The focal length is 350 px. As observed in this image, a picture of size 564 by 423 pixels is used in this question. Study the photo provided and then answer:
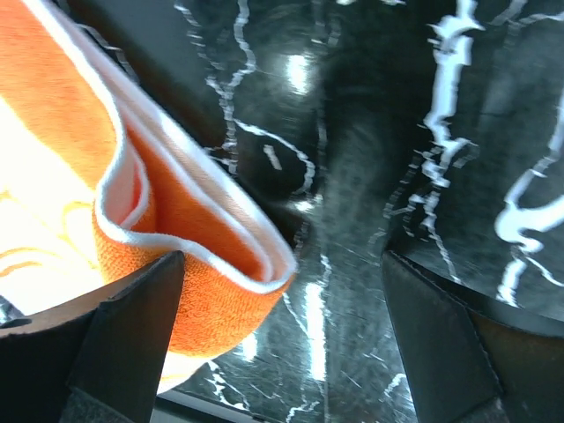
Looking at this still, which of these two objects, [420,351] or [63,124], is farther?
[63,124]

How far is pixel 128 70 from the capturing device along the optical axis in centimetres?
15.3

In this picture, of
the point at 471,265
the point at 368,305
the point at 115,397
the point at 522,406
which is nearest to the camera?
the point at 522,406

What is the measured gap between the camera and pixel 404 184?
0.436 feet

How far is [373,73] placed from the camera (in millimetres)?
118

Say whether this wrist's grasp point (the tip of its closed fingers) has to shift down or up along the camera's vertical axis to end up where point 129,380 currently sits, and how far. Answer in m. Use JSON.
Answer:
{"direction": "down", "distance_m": 0.028}

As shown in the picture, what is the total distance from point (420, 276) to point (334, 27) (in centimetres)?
8.8

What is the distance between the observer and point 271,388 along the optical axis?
230 millimetres

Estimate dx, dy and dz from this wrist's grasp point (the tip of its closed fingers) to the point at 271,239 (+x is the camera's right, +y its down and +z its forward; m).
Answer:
(-0.005, -0.008, 0.010)

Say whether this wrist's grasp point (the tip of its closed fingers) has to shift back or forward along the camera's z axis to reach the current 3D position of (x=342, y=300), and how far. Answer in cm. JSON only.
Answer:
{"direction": "forward", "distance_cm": 2.2}

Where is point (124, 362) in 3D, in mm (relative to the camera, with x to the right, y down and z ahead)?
(-44, 41, 94)

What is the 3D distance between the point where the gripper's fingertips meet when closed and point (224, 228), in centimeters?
3.1

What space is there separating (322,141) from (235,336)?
0.097m

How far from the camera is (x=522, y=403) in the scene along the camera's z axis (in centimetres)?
6.4

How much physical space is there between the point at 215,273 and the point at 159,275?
2.8cm

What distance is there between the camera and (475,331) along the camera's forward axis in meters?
0.076

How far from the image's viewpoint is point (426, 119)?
0.391 ft

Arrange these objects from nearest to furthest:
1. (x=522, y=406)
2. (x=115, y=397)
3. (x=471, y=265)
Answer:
(x=522, y=406) → (x=115, y=397) → (x=471, y=265)

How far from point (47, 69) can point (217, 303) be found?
0.125 m

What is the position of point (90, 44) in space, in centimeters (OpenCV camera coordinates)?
(-8.2, -7.2, 14.4)

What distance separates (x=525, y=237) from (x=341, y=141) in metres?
0.077

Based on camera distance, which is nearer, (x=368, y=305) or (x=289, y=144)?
(x=289, y=144)

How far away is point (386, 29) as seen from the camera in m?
0.111

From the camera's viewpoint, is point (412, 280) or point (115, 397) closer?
point (115, 397)

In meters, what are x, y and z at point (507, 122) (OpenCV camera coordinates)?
(0.072, -0.030, 0.111)

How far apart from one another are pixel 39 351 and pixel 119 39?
5.29 inches

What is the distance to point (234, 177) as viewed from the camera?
160 millimetres
